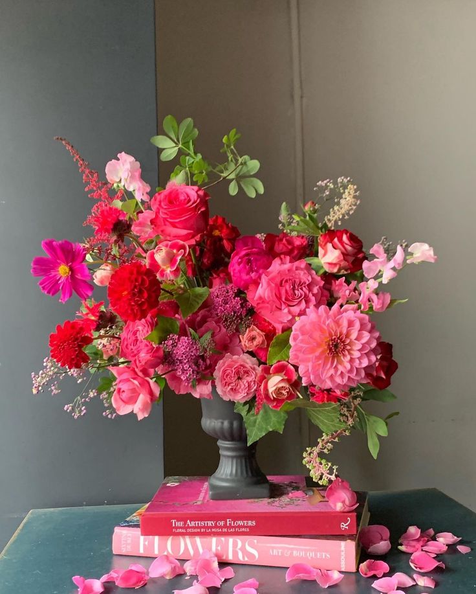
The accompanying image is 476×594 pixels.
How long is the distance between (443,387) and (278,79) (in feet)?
3.26

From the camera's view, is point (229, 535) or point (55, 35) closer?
point (229, 535)

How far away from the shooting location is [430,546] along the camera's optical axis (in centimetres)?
100

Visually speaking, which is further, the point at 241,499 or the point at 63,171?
the point at 63,171

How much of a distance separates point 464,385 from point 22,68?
1403 mm

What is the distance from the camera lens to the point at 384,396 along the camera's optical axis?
0.93 metres

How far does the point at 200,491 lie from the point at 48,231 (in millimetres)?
615

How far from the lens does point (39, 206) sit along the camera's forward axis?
1275 mm

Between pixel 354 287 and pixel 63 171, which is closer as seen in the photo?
pixel 354 287

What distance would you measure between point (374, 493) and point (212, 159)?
37.6 inches

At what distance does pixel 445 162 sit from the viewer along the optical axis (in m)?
1.75

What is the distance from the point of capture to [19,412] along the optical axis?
4.17 ft

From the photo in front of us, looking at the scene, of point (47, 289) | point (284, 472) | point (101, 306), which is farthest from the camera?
point (284, 472)

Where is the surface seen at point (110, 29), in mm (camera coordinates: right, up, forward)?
(-270, 568, 1303)

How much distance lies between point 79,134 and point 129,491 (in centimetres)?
76

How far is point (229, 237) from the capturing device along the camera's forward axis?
98 cm

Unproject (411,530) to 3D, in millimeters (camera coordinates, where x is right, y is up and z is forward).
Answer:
(298, -399, 1050)

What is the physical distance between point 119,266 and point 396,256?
1.35 feet

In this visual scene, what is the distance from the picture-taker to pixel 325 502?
38.6 inches

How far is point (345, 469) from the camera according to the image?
1.71 metres

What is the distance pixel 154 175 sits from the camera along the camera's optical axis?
1.30 m

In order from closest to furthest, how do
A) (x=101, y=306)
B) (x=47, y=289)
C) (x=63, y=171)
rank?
1. (x=47, y=289)
2. (x=101, y=306)
3. (x=63, y=171)

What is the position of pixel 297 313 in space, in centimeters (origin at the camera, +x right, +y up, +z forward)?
(8, -2, 87)
